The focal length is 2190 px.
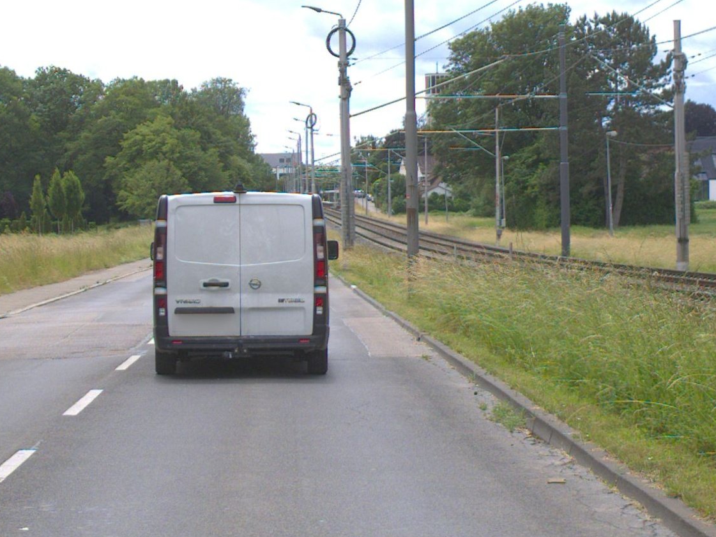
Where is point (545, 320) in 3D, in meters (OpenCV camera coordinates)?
(1.69, 0.46, 19.80)

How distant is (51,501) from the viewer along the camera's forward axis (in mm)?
12498

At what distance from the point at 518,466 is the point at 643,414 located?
219 cm

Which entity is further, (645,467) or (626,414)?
(626,414)

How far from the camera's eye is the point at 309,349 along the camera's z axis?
21.9 m

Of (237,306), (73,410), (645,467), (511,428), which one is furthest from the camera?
(237,306)

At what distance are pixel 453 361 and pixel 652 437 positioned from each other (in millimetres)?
11132

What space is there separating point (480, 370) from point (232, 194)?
3556 millimetres

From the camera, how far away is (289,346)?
21.9m

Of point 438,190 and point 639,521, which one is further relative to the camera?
point 438,190

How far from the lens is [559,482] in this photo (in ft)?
44.8

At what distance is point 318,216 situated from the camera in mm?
22044

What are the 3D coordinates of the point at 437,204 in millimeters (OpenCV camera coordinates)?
(1471, -1177, 40789)

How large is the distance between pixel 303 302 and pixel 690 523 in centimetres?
1118

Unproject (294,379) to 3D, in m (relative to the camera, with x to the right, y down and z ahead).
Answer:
(-0.67, 1.15, 22.86)

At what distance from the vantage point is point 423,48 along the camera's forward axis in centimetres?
4056

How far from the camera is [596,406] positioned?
17.4 metres

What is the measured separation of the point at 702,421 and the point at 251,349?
8.38 m

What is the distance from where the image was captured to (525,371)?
22.1 meters

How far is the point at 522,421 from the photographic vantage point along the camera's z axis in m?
17.7

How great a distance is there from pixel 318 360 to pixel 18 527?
1112 centimetres

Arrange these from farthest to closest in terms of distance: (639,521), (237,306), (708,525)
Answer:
(237,306), (639,521), (708,525)
